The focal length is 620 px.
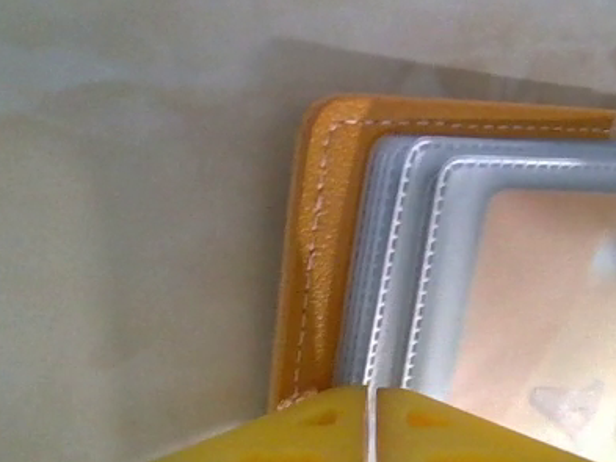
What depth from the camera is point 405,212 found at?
0.273 ft

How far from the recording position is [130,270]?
0.09 metres

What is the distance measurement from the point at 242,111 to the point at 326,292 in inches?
1.08

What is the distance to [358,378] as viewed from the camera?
0.09 m

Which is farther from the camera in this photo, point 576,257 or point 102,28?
point 576,257

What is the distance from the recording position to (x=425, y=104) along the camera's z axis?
8.3cm

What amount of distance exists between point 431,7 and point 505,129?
2.1cm

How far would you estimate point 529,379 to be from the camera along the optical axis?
103 mm

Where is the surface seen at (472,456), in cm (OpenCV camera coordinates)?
(1.9, 2.6, 7.1)

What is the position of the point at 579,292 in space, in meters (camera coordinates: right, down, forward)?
(0.045, 0.010, 0.098)

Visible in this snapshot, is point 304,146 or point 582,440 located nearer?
point 304,146

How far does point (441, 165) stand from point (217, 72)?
0.03 metres

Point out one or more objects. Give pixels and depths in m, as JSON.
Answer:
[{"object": "peach-gold card", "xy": [582, 298], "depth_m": 0.099}]

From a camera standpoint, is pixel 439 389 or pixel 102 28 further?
pixel 439 389

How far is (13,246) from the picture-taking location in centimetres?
7.9

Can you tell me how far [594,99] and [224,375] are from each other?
3.06 inches

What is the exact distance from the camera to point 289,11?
80 mm

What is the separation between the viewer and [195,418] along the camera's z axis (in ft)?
0.32
